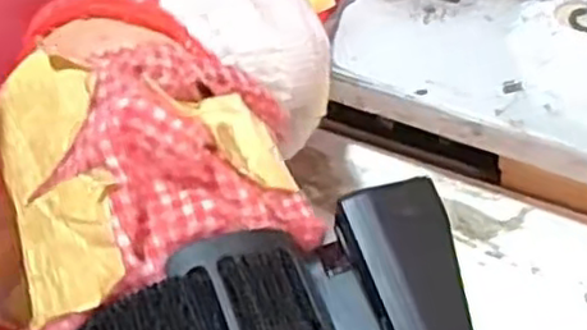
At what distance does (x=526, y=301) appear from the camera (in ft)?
1.06

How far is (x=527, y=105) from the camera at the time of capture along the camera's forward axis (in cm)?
31.5

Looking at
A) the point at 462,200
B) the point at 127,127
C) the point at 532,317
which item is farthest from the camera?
the point at 462,200

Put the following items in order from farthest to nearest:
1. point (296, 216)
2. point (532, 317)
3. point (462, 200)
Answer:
point (462, 200)
point (532, 317)
point (296, 216)

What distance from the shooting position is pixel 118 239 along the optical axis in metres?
0.18

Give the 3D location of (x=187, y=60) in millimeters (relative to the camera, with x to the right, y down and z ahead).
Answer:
(-26, -26, 208)

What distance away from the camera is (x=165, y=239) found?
190 millimetres

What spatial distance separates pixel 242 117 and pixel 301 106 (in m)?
0.07

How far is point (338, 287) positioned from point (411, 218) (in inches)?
1.12

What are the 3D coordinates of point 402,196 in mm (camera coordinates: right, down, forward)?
(30, 9, 221)

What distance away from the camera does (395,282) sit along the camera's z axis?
0.21 metres

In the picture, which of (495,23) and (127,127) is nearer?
(127,127)

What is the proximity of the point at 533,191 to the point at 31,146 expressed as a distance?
0.22 m

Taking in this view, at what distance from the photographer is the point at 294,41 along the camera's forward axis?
26.0cm

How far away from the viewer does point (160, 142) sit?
0.19 metres

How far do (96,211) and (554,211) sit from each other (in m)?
0.22

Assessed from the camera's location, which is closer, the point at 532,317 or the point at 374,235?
the point at 374,235

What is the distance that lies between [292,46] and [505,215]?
140mm

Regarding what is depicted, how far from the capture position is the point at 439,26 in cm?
34.6

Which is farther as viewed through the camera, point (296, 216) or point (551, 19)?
point (551, 19)

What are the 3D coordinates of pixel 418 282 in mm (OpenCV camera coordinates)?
(33, 31, 213)

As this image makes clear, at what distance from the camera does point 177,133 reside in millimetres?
187
